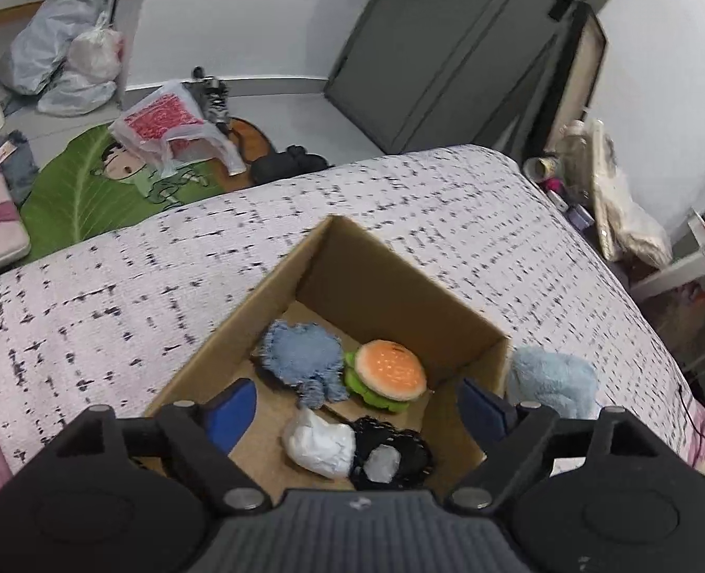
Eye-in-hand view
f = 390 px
### What's the straight distance from the spot at pixel <56, 242> over to the bed at <414, 203>? Round it.
76 cm.

### What's the straight distance from the fluffy light-blue plush at <550, 379> over to the spot at pixel <433, 227>? Round it.
24 cm.

### What's the straight distance from the open cardboard box at <393, 277> over to the plush burger at <389, 369>? Round it.
7 cm.

### What's the straight distance from the spot at pixel <441, 212> over to the spot at pixel <399, 235>? Round it.
9 cm.

### What's the straight distance from the spot at pixel <359, 70> over to the spot at pixel <109, 427>? Round it.
170 cm.

### How far into the scene is the open cardboard box at <393, 277>, counting from the camera? Round it.
27 cm.

